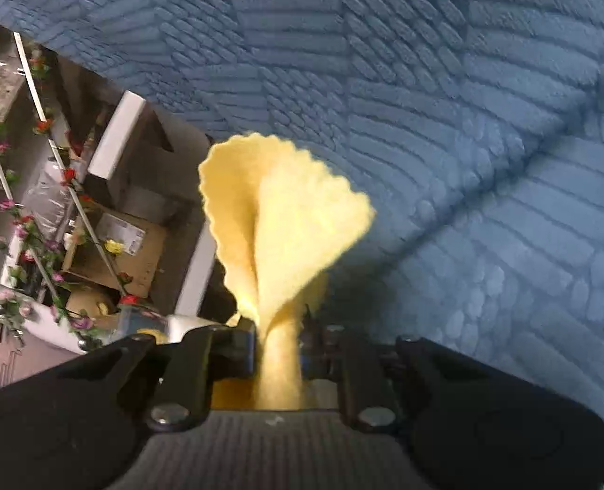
Please determine how far apart point column 223, row 366 and point column 198, row 283 are. (Unit: meters)
~0.490 m
Does point column 145, row 469 sit beyond the 0.1 m mark from the camera?
Nope
Between point column 14, row 83 and point column 277, row 176, what's the distance? (Unit: meters)
~1.335 m
